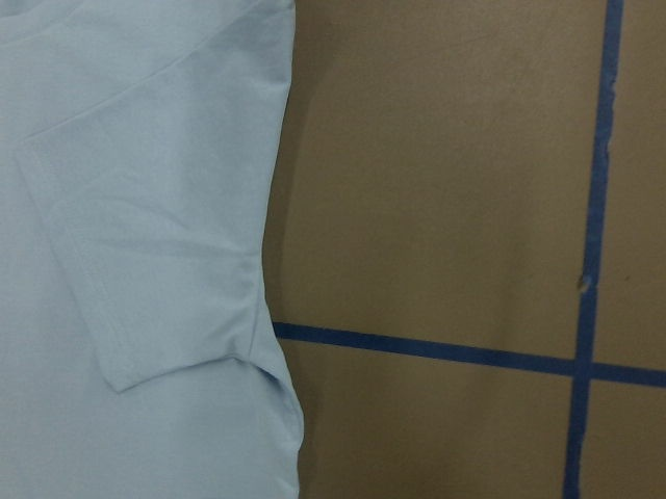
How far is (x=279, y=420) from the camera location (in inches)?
11.57

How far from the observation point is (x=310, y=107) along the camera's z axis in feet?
1.02

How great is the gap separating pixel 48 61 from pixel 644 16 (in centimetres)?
39.0

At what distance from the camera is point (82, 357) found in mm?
309

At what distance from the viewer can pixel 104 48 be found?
0.33 metres

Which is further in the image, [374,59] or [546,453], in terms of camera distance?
[374,59]

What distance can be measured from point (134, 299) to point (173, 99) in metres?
0.13

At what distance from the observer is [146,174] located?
0.32 meters

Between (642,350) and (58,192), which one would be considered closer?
(642,350)

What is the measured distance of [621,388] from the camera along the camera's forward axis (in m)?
0.28

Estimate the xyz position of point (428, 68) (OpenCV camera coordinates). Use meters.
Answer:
(0.059, -0.114, 0.305)

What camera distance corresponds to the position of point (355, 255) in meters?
0.30

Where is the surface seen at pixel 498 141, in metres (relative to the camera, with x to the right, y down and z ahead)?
(0.101, -0.066, 0.297)

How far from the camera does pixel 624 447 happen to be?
0.28m

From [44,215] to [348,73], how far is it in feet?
0.73

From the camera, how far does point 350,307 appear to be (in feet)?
0.98

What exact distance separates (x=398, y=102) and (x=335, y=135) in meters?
0.04

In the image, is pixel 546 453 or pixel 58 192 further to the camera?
pixel 58 192

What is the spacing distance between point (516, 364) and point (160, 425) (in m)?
0.22

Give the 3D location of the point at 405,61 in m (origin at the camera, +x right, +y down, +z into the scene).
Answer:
(0.045, -0.119, 0.307)

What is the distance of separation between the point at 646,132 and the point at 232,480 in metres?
0.33
